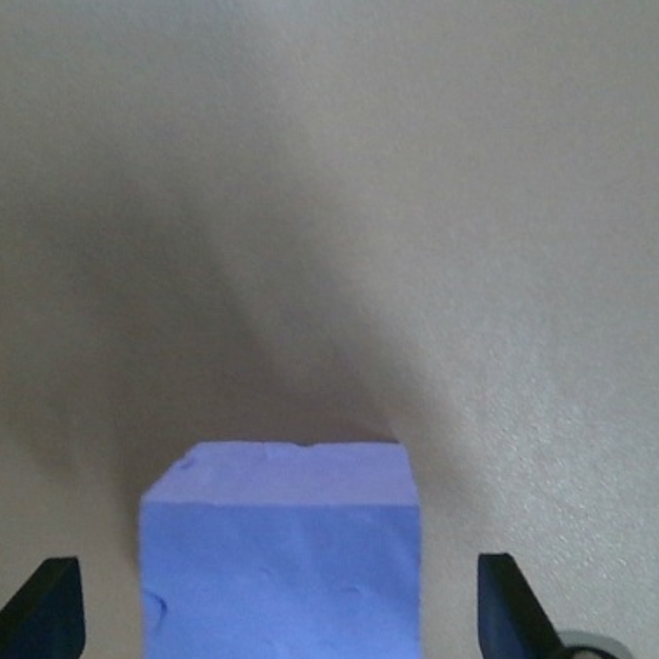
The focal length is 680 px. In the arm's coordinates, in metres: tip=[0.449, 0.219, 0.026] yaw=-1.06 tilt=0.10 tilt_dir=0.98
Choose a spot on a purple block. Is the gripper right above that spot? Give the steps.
Purple block: pixel (282, 595)
Going straight down, the gripper lands at: (281, 564)
Error right in the image ~ 0.003 m
Error up in the image ~ 0.003 m
Image right, in the arm's axes = (cos(yaw), sin(yaw)) = (cos(-1.06), sin(-1.06)) = (0.489, -0.872)
Image up, in the arm's axes = (-sin(yaw), cos(yaw)) = (0.872, 0.489)
Move = error right * image right + error up * image up = 0.003 * (0.489, -0.872) + 0.003 * (0.872, 0.489) = (0.004, -0.001) m
Goal = tip + move = (0.449, 0.219) + (0.004, -0.001) = (0.453, 0.218) m
Distance to move = sqrt(0.004**2 + (-0.001)**2) = 0.004 m
Lined up (within 0.02 m)? 0.004 < 0.02, so yes
